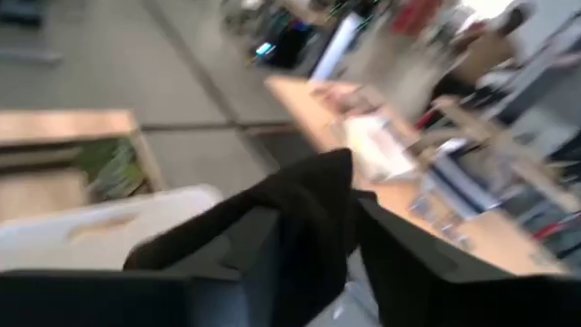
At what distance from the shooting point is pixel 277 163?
213.9cm

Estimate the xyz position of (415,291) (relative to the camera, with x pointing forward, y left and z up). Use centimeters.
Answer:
(6.4, -2.7, -2.7)

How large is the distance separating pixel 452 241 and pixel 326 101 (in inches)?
29.67

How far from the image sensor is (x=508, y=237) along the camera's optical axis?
115.5 centimetres

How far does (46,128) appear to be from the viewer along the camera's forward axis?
68.1 cm

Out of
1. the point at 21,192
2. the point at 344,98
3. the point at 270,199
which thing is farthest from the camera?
the point at 344,98

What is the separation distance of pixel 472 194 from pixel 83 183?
1160 millimetres

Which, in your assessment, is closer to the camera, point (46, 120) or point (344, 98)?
point (46, 120)

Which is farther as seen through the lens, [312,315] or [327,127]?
[327,127]

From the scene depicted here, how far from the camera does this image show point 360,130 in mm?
1165

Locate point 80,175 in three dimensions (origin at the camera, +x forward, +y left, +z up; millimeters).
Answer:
(640, 449, -25)

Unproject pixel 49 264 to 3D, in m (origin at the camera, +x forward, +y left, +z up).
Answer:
(0.378, 0.307, -0.129)

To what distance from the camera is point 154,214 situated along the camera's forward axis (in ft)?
1.449

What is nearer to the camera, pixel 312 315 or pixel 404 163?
pixel 312 315

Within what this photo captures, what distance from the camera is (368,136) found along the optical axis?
1152 millimetres

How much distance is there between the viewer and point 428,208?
1051 mm

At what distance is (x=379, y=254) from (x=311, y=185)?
0.119 ft

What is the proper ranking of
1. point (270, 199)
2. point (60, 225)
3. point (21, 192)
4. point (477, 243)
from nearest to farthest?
point (270, 199) → point (60, 225) → point (21, 192) → point (477, 243)

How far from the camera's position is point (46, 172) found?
0.609m

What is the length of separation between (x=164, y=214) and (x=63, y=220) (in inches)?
5.03

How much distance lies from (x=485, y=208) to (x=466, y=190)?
0.084m

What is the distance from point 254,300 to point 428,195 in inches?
46.50

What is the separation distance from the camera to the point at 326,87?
4.895 ft
